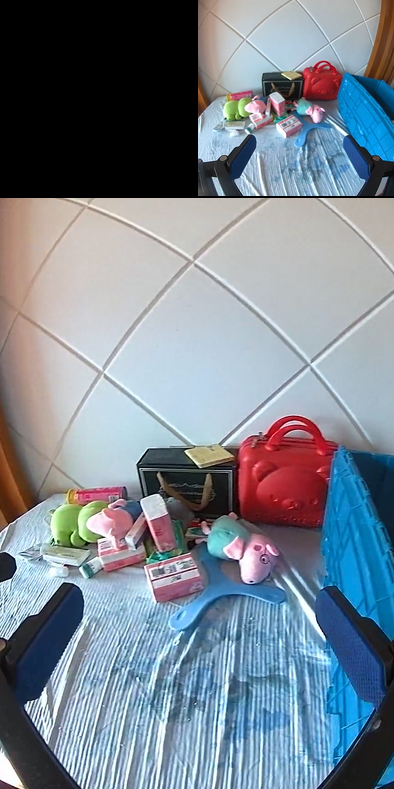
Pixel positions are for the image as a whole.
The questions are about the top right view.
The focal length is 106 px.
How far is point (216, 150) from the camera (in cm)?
40.4
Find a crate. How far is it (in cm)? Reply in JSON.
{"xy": [370, 111], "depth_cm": 39.1}
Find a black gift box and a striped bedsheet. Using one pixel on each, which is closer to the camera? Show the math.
Black gift box: at (282, 87), depth ≈ 70.4 cm
Striped bedsheet: at (285, 167), depth ≈ 42.7 cm
Compare the depths: 42.7 < 70.4
Answer: striped bedsheet
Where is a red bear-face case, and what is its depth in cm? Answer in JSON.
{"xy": [321, 87], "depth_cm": 71.9}
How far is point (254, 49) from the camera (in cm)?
59.8
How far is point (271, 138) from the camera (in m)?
0.538
